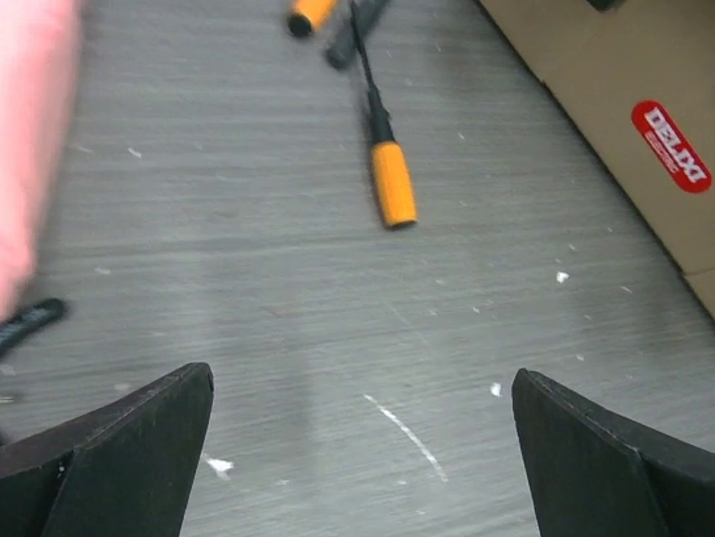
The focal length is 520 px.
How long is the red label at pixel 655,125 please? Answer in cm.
It's about 7.8 centimetres long.
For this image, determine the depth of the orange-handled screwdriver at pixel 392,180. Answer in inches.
13.1 inches, roughly.
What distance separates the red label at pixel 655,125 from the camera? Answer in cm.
It's 35.6 centimetres away.
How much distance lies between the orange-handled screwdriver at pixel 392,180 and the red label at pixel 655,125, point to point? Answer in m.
It comes to 0.192 metres.
